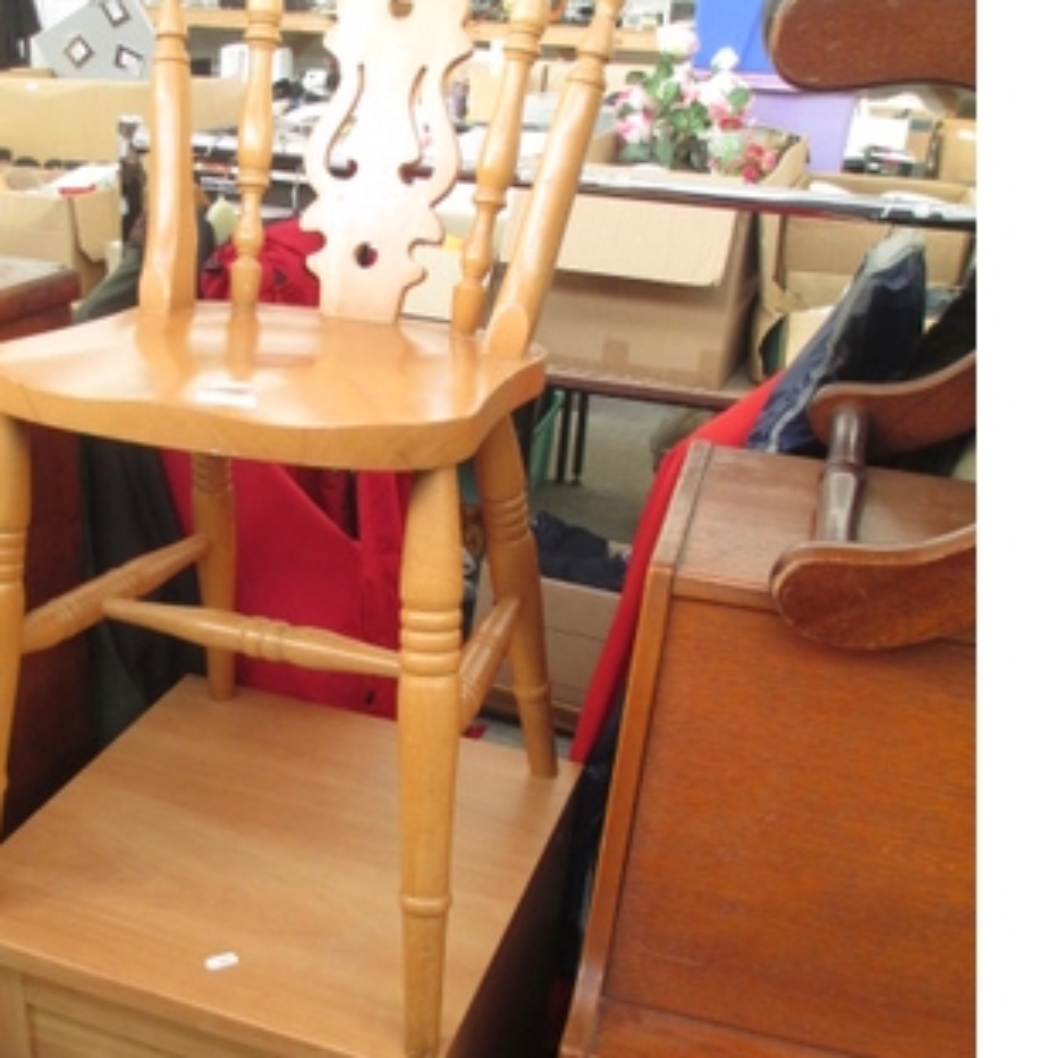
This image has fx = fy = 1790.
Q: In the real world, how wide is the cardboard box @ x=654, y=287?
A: It's about 0.42 m across.
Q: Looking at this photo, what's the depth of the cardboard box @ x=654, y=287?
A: About 2.41 m.
